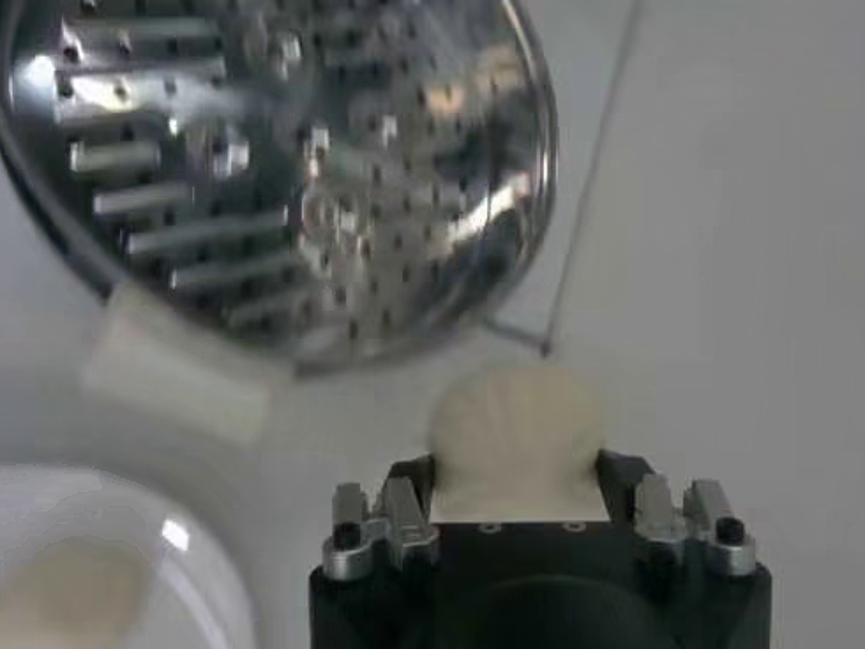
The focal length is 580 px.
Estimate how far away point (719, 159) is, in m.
0.562
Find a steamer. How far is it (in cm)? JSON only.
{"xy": [278, 152], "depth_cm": 34.9}
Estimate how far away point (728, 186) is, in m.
0.539
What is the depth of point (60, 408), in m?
0.395
